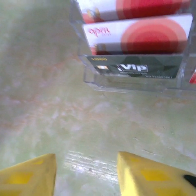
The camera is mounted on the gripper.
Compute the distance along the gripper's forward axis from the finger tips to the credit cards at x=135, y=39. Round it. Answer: 0.08 meters.
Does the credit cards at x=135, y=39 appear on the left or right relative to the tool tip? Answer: Right.
